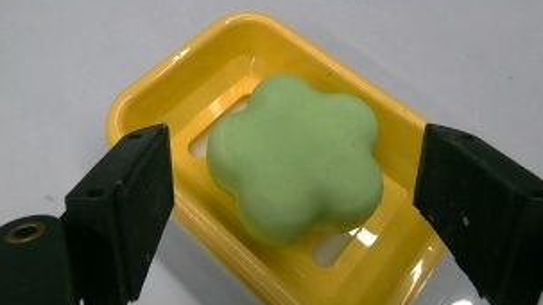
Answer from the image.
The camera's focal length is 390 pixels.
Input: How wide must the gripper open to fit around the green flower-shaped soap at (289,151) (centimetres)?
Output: 6.0
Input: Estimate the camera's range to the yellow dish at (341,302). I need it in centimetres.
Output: 14.1
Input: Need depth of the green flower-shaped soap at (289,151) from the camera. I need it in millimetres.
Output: 133
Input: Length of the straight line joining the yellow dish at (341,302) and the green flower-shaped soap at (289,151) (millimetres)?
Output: 59
